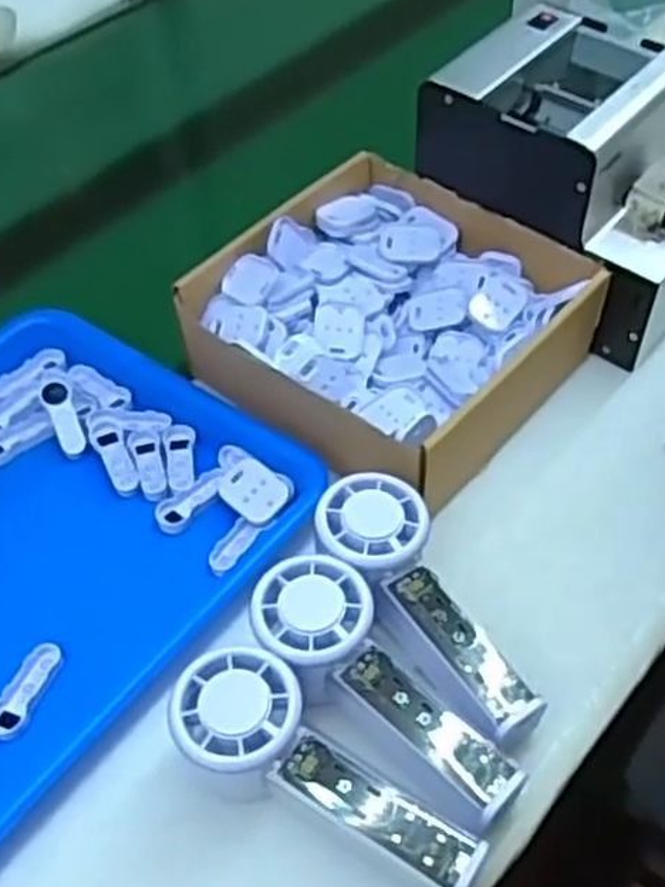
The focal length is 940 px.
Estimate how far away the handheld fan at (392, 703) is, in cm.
44.6
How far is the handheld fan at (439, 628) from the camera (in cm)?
47.6
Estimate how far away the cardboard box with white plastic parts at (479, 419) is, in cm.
59.0
